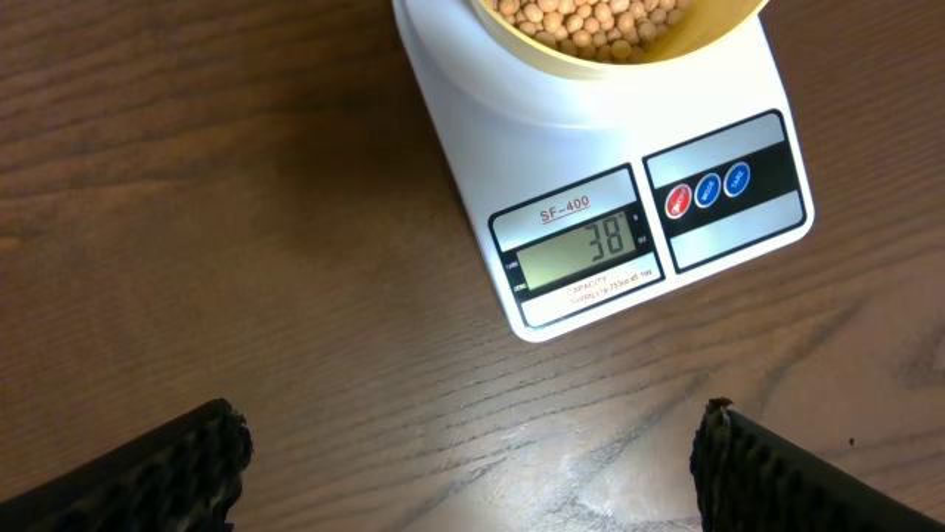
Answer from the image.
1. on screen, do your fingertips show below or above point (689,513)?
above
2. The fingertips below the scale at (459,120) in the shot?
yes
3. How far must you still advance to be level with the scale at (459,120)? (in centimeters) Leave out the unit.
14.0
